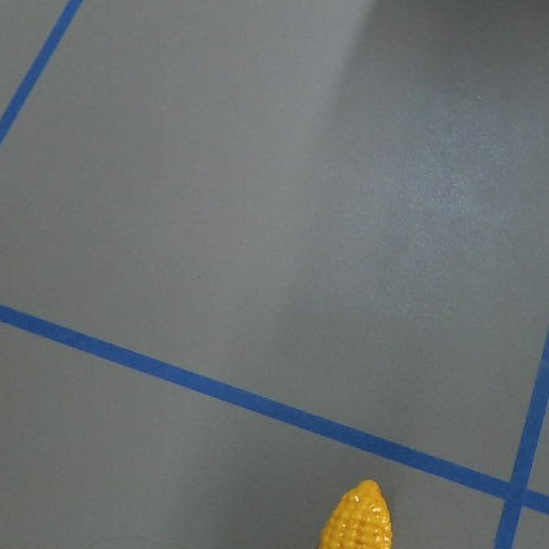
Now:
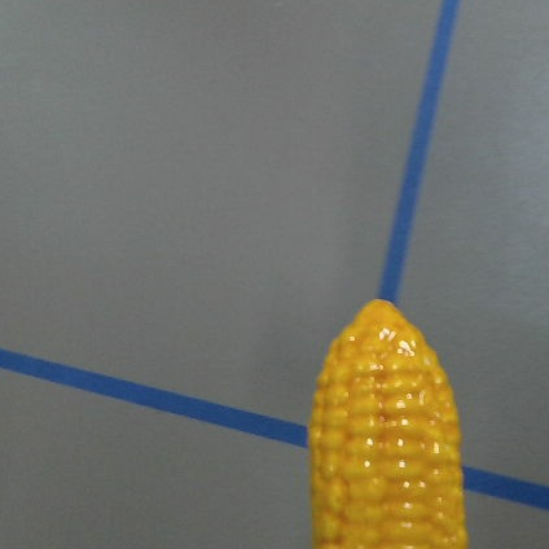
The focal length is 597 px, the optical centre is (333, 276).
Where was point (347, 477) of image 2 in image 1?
moved
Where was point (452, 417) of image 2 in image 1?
moved
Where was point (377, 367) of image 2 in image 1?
moved
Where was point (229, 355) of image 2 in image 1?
out of view
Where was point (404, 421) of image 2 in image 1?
moved
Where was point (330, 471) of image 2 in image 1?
moved
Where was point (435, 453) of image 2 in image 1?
moved
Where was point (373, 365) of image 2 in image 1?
moved
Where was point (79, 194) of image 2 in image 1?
out of view
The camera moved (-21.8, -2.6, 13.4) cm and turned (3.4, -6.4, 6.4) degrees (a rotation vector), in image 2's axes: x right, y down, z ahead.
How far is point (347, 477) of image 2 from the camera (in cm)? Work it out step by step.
Same point in image 1: it moved, so can't triangulate
Depth ≈ 13.9 cm
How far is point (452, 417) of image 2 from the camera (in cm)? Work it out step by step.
Same point in image 1: it moved, so can't triangulate
Depth ≈ 15.0 cm
